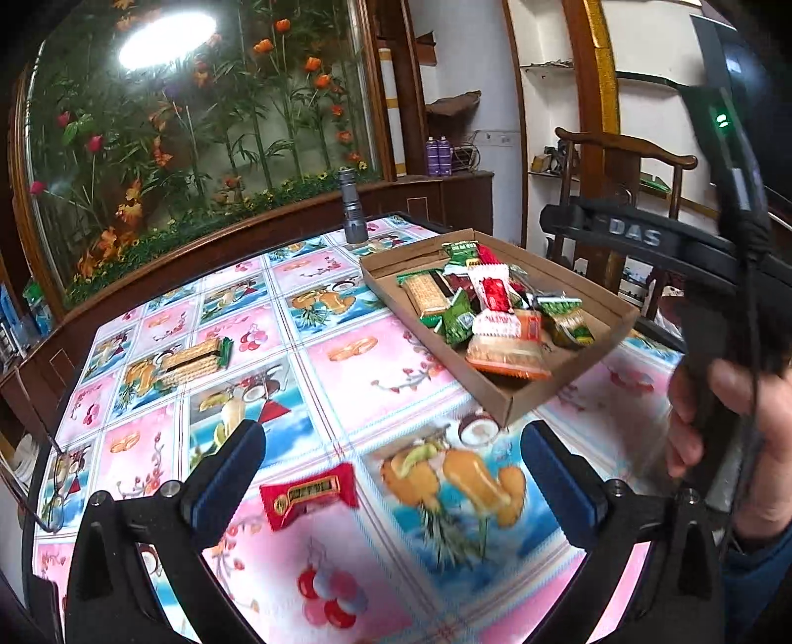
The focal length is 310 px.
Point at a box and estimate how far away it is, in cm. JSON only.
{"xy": [504, 397], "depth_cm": 19.0}
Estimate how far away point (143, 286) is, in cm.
95.7
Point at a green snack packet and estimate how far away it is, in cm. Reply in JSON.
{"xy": [458, 320], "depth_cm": 27.0}
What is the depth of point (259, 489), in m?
0.190
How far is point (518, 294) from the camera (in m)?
0.310
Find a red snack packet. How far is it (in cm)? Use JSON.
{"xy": [287, 502], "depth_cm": 16.9}
